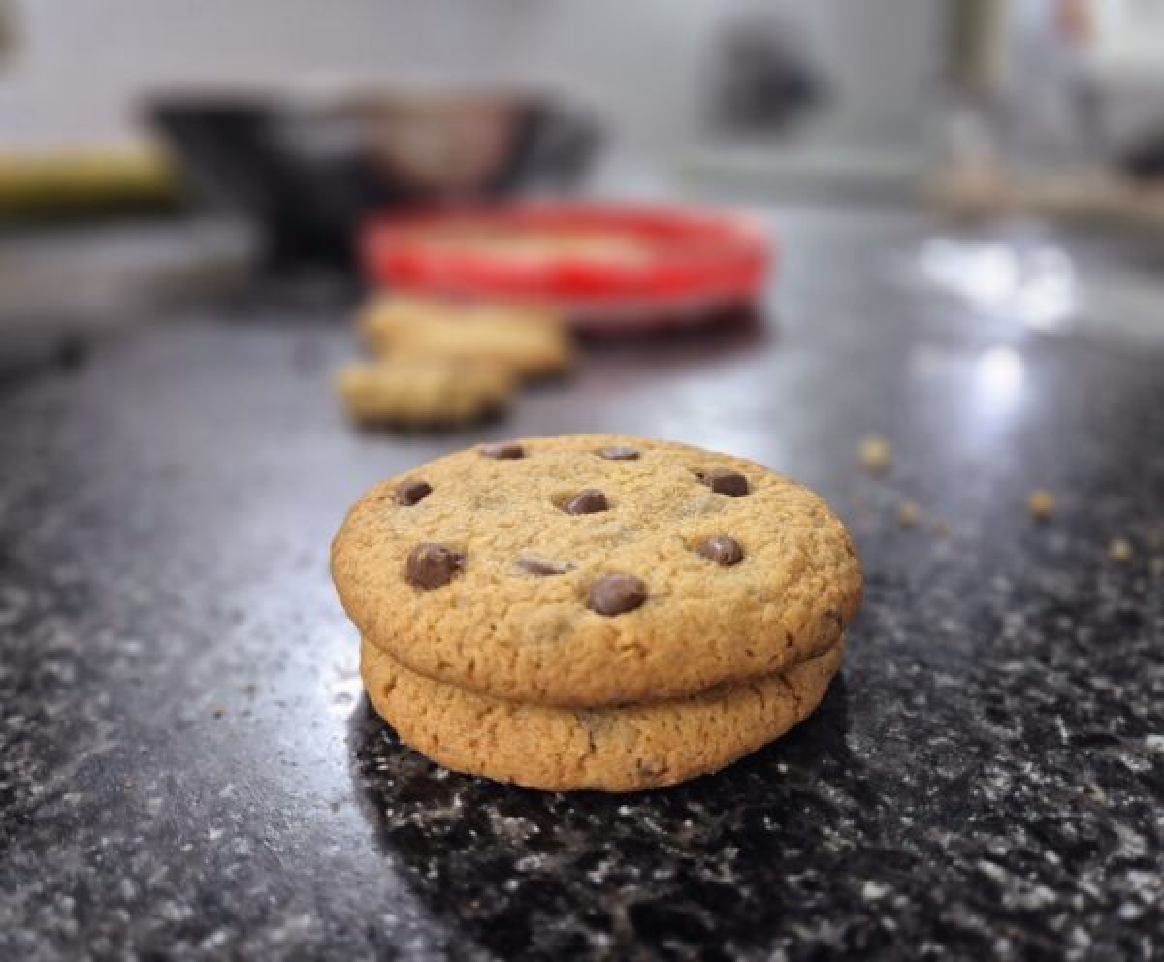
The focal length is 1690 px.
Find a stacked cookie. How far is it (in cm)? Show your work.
Pixel: (596, 608)
Opposite edges: (344, 604), (856, 608)
Apparent span = sqrt((856 - 344)**2 + (608 - 604)**2) = 512 px
True span ~ 6.8 cm
Depth = focal length * true span / apparent span = 1690 * 6.8 / 512 = 22.4 cm
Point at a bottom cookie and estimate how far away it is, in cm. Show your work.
Pixel: (594, 732)
Opposite edges: (396, 728), (811, 712)
Apparent span = sqrt((811 - 396)**2 + (728 - 712)**2) = 415 px
True span ~ 5.4 cm
Depth = focal length * true span / apparent span = 1690 * 5.4 / 415 = 22.0 cm
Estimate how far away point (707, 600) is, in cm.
22.1
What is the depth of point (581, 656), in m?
0.217
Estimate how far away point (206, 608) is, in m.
0.259
